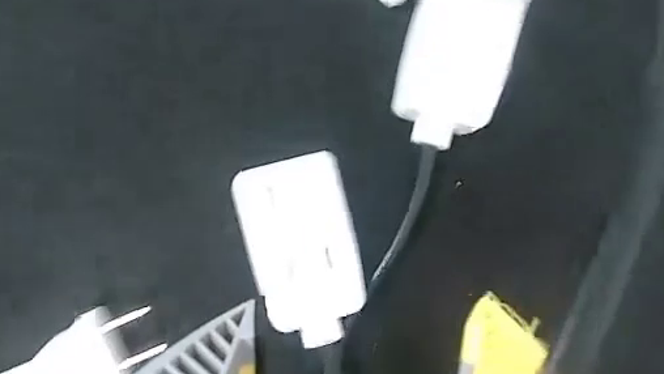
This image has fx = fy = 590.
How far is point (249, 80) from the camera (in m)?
0.20
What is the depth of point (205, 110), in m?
0.20
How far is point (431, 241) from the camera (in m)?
0.20
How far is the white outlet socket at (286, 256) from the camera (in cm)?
19.7
